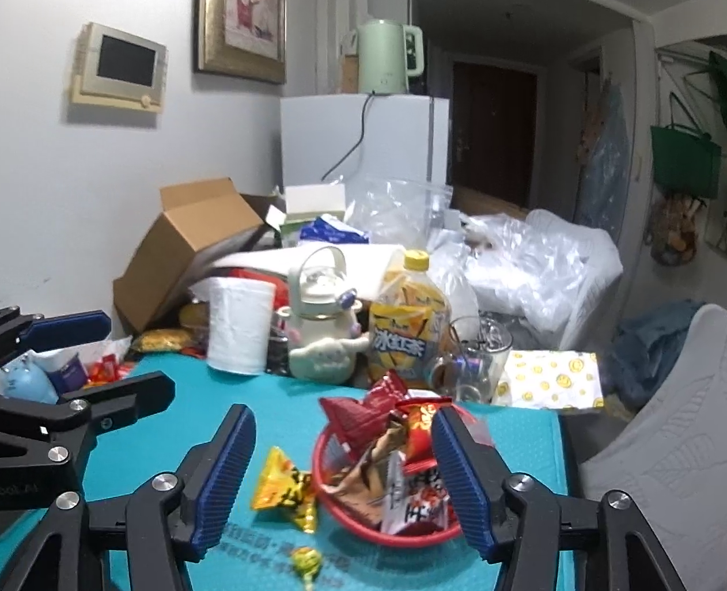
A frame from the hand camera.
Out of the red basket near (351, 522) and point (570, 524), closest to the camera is point (570, 524).
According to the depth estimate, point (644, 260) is 147.9 centimeters from the camera.
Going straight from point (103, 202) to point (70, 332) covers 48.9 centimeters.
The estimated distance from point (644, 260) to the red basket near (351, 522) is 201.4 centimeters.
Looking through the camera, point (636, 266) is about 152.6 centimeters away.
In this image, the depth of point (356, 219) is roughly 71.0 centimeters.
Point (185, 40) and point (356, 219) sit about 60.5 centimeters from each other.
